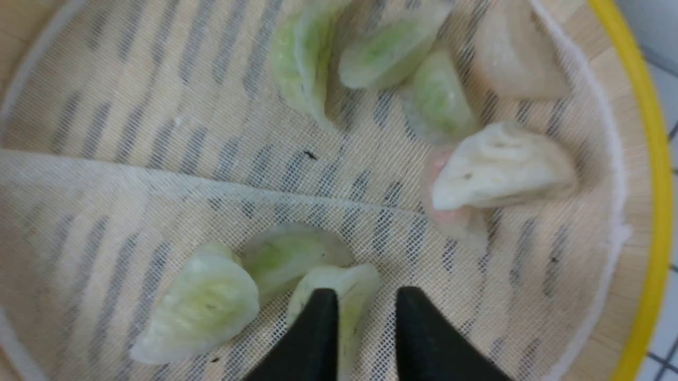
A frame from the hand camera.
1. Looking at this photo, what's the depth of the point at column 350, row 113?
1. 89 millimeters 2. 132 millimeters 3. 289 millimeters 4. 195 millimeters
4
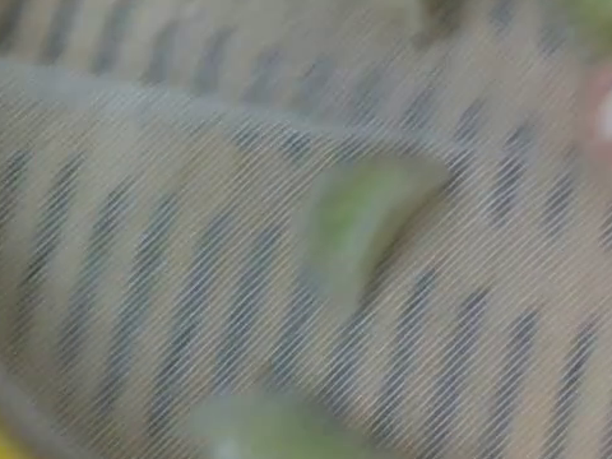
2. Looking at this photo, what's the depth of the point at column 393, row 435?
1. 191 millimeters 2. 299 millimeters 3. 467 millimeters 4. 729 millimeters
2
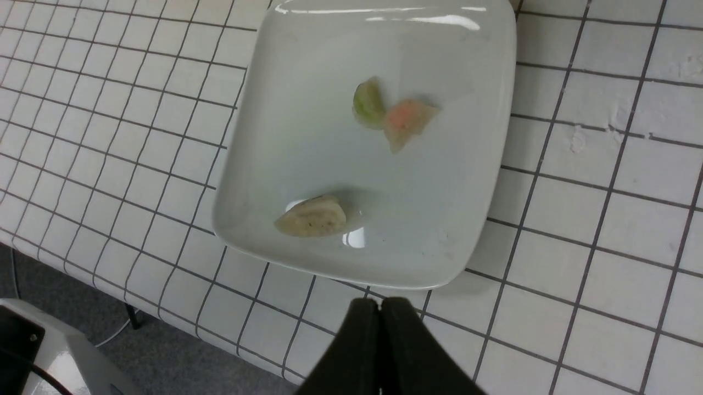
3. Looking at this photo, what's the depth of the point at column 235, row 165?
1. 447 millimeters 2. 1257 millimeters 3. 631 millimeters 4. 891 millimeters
1
